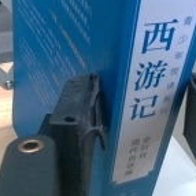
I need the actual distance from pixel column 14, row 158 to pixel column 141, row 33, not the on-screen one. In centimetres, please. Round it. Roughly 4 centimetres
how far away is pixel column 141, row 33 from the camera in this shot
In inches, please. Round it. Roughly 3 inches
